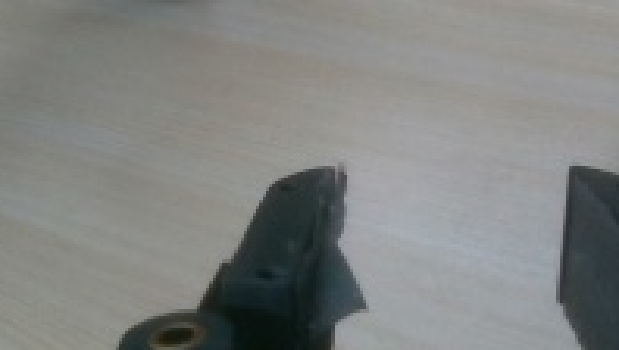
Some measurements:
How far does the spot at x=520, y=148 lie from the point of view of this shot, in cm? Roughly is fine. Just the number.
18
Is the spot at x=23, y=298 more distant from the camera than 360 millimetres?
No
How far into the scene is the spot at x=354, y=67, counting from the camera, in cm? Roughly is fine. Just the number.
21
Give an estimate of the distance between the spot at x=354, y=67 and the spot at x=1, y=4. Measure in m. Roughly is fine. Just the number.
0.15
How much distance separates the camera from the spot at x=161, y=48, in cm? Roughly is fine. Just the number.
24
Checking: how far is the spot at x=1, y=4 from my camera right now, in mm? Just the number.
279
